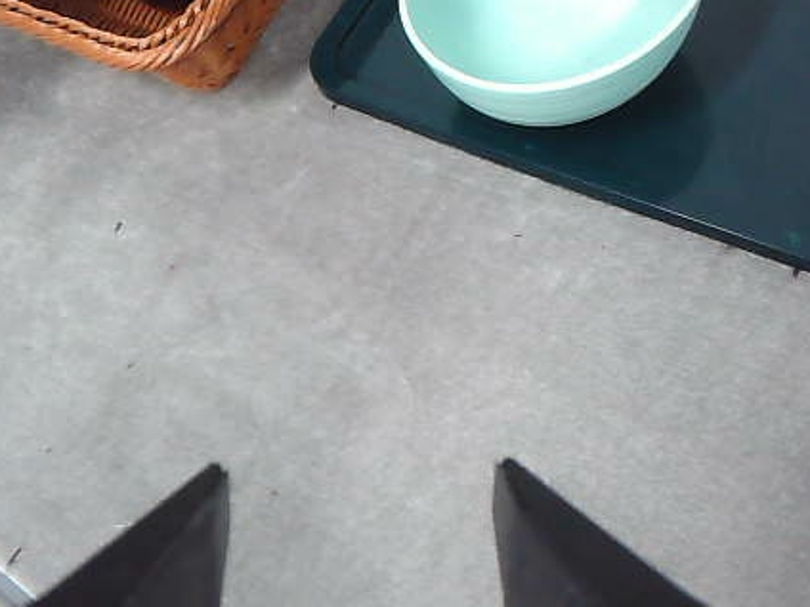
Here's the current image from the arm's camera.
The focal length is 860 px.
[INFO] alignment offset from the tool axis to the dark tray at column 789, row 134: 6.6 inches right; 0.2 inches up
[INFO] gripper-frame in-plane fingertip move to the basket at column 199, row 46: 2.8 inches left; 1.2 inches up
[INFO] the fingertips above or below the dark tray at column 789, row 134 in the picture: below
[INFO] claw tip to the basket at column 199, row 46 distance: 12.1 inches
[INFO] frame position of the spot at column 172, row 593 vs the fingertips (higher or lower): lower
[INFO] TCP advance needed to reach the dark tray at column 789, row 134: 9.0 inches
